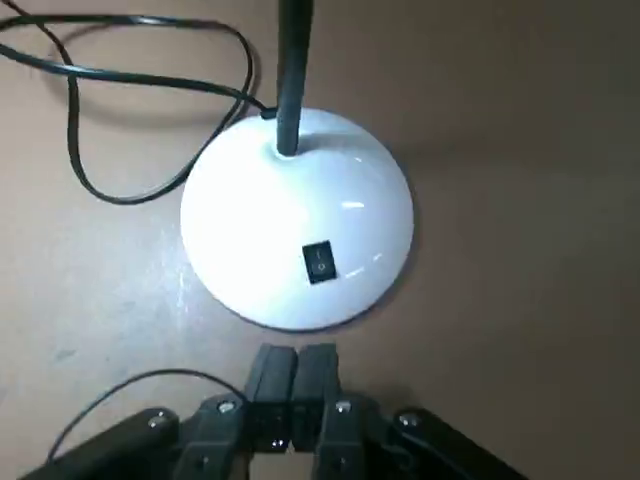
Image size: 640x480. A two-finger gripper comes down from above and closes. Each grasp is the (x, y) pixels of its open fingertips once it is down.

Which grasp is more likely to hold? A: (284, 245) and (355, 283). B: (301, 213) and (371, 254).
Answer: A

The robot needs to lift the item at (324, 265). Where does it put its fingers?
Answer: [[286, 269], [353, 260]]

